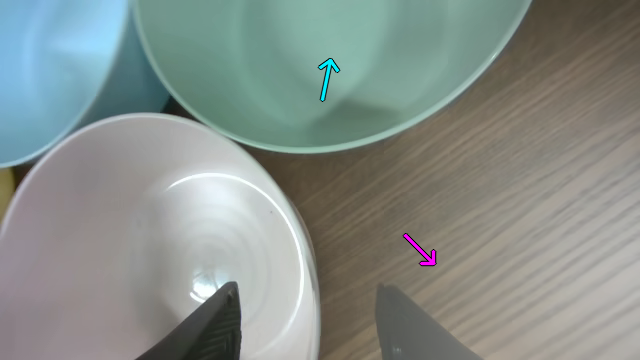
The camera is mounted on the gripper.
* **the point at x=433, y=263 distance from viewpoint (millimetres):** 125
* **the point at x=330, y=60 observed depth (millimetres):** 137
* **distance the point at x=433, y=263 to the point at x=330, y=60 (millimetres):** 92
